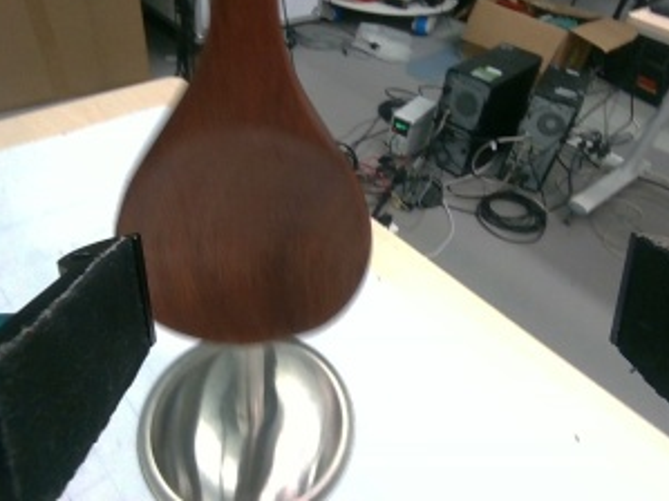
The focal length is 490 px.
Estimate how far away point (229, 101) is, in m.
0.11
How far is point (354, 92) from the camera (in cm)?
220.0
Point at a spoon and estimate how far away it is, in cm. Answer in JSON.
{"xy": [245, 211], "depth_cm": 12.8}
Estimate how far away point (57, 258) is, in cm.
43.1
